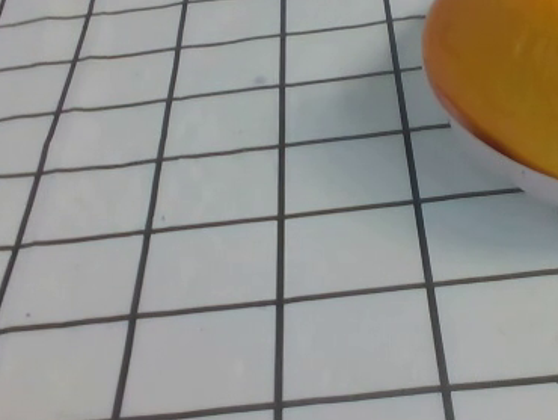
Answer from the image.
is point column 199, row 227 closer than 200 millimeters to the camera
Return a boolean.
false

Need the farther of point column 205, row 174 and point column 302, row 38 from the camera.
Point column 302, row 38 is further.

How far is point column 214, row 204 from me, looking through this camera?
Depth: 345 millimeters.

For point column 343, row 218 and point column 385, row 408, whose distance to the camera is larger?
I'd go with point column 343, row 218.

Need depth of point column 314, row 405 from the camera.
Point column 314, row 405 sits about 270 millimeters away.

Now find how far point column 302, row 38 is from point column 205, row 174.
Around 96 millimeters, point to point.

